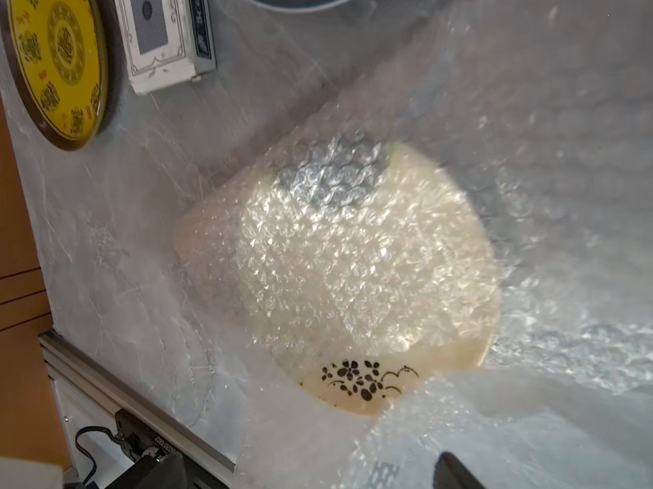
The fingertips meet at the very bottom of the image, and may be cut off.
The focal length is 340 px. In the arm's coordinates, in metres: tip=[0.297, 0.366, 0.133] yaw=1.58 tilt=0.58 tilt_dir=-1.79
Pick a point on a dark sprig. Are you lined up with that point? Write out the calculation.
Dark sprig: at (366, 395)
Going straight down, the gripper lands at: (426, 316)
Offset right in the image ≈ -0.025 m
Offset up in the image ≈ -0.050 m
Image right, in the arm's axes = (cos(yaw), sin(yaw)) = (cos(1.58), sin(1.58)) = (-0.009, 1.000)
Image up, in the arm's axes = (-sin(yaw), cos(yaw)) = (-1.000, -0.009)
Move = offset right * image right + offset up * image up = -0.025 * (-0.009, 1.000) + (-0.050) * (-1.000, -0.009) = (0.050, -0.025) m
Goal = tip + move = (0.297, 0.366) + (0.050, -0.025) = (0.347, 0.341) m
Distance to move = sqrt(0.050^2 + (-0.025)^2) = 0.056 m
Lined up (within 0.02 m)? 0.056 >= 0.02, so no
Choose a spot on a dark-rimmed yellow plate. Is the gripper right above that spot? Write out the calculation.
Dark-rimmed yellow plate: at (60, 63)
Going straight down, the gripper lands at: (426, 316)
Offset right in the image ≈ -0.327 m
Offset up in the image ≈ 0.147 m
Image right, in the arm's axes = (cos(yaw), sin(yaw)) = (cos(1.58), sin(1.58)) = (-0.009, 1.000)
Image up, in the arm's axes = (-sin(yaw), cos(yaw)) = (-1.000, -0.009)
Move = offset right * image right + offset up * image up = -0.327 * (-0.009, 1.000) + 0.147 * (-1.000, -0.009) = (-0.144, -0.328) m
Goal = tip + move = (0.297, 0.366) + (-0.144, -0.328) = (0.153, 0.038) m
Distance to move = sqrt((-0.144)^2 + (-0.328)^2) = 0.358 m
Lined up (within 0.02 m)? 0.358 >= 0.02, so no
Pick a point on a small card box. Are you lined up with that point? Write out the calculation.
Small card box: at (166, 42)
Going straight down, the gripper lands at: (426, 316)
Offset right in the image ≈ -0.168 m
Offset up in the image ≈ 0.139 m
Image right, in the arm's axes = (cos(yaw), sin(yaw)) = (cos(1.58), sin(1.58)) = (-0.009, 1.000)
Image up, in the arm's axes = (-sin(yaw), cos(yaw)) = (-1.000, -0.009)
Move = offset right * image right + offset up * image up = -0.168 * (-0.009, 1.000) + 0.139 * (-1.000, -0.009) = (-0.137, -0.169) m
Goal = tip + move = (0.297, 0.366) + (-0.137, -0.169) = (0.160, 0.197) m
Distance to move = sqrt((-0.137)^2 + (-0.169)^2) = 0.218 m
Lined up (within 0.02 m)? 0.218 >= 0.02, so no
